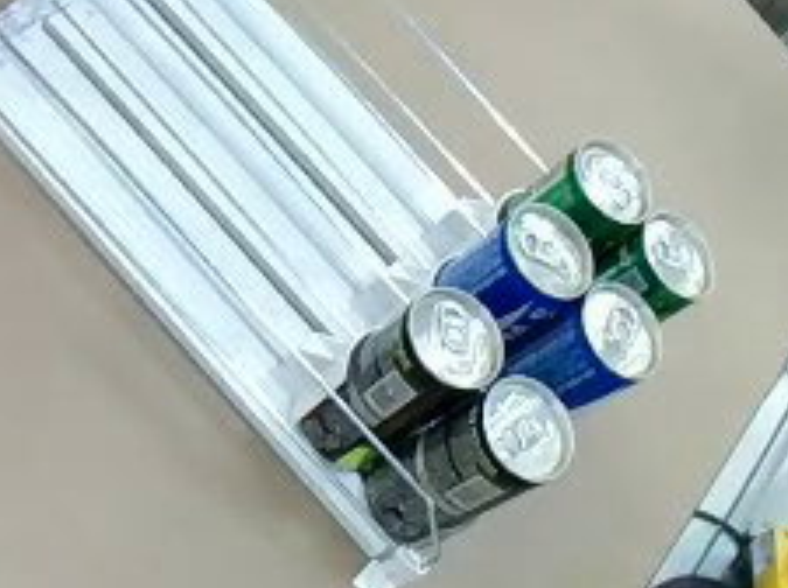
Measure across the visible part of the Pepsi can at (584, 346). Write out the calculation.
Real span ≈ 4.2 cm
Opposite edges: (565, 323), (619, 387)
Span in pixels = √((619 - 565)² + (387 - 323)²) = 84 px
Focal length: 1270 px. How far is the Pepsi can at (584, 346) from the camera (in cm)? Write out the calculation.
Distance from the camera = focal length · real span / span in pixels = 1270 · 4.2 / 84 = 63.5 cm
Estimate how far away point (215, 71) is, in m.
0.740
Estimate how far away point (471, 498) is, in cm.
59.3
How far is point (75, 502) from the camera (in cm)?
60.6
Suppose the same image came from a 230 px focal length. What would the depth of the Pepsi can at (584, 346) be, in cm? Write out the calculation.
Distance from the camera = focal length · real span / span in pixels = 230 · 4.2 / 84 = 11.5 cm
